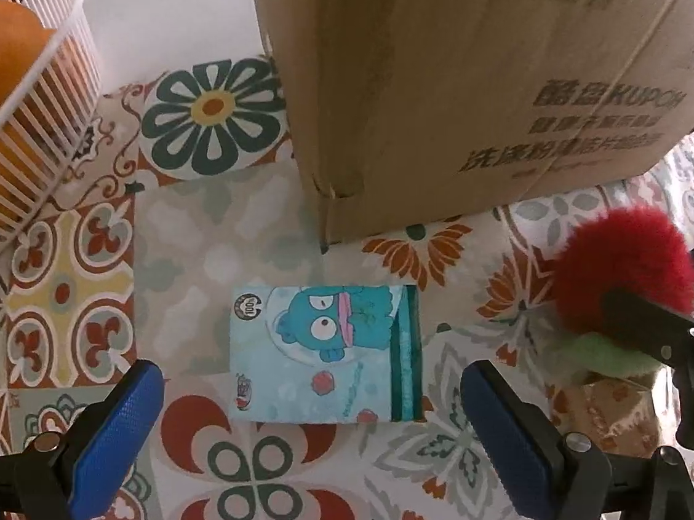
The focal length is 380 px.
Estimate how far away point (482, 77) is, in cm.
8.1
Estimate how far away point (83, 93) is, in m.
0.188
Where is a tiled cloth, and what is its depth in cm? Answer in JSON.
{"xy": [178, 203], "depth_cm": 18.5}
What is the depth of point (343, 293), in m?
0.139
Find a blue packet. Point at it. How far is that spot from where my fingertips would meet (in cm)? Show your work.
Where the fingertips would meet: pixel (311, 357), depth ≈ 13.1 cm
Blue packet: pixel (328, 352), depth ≈ 13.1 cm
Forward = object depth - fingertip depth = 13.1 - 13.1 = 0.0 cm
Right of the fingertips ≈ 0.6 cm
Down from the fingertips ≈ -0.2 cm
Distance = √(forward² + right² + down²) = √(0.0² + 0.6² + (-0.2)²) = 0.6 cm
